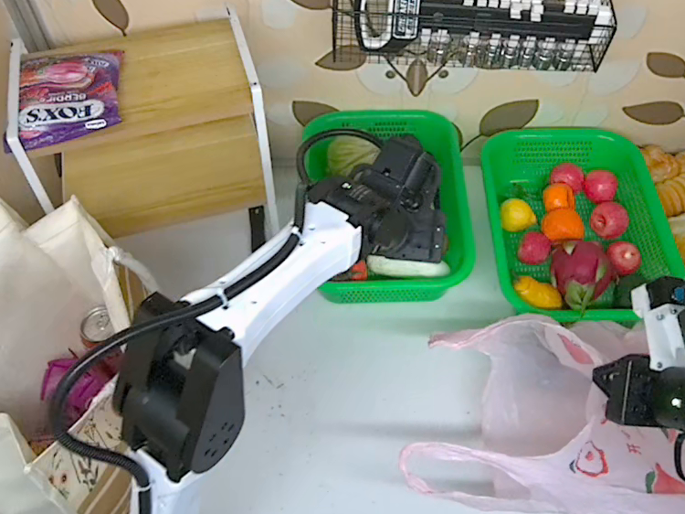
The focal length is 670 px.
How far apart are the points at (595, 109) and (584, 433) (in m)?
0.65
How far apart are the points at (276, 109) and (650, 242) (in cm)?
65.2
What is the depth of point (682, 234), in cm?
104.2
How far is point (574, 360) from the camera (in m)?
0.81
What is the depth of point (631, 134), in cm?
119.3
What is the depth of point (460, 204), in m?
1.05
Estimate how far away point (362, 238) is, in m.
0.64
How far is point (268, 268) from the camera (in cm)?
56.9
